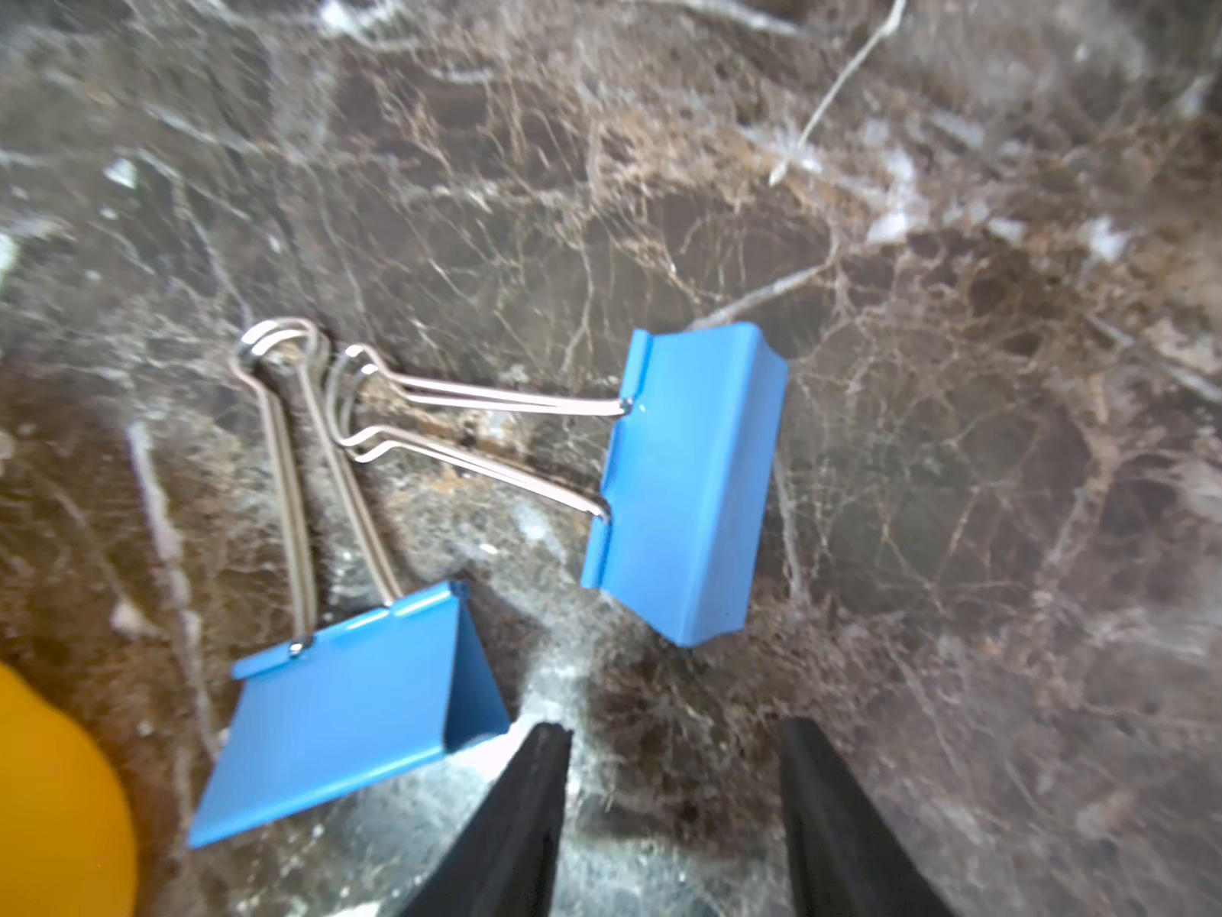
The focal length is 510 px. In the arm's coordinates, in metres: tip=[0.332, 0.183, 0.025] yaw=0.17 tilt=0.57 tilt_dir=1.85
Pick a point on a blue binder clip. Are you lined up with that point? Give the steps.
Blue binder clip: pixel (373, 695)
Spot straight below the gripper: (672, 723)
Gap right in the image ≈ -0.058 m
Gap up in the image ≈ 0.008 m
Image right, in the arm's axes = (cos(yaw), sin(yaw)) = (cos(0.17), sin(0.17)) = (0.986, 0.169)
Image up, in the arm's axes = (-sin(yaw), cos(yaw)) = (-0.169, 0.986)
Move = gap right * image right + gap up * image up = -0.058 * (0.986, 0.169) + 0.008 * (-0.169, 0.986) = (-0.059, -0.002) m
New position = tip + move = (0.332, 0.183) + (-0.059, -0.002) = (0.273, 0.181) m
Length of the move = sqrt((-0.059)^2 + (-0.002)^2) = 0.059 m
Lined up (within 0.02 m)? 0.059 >= 0.02, so no
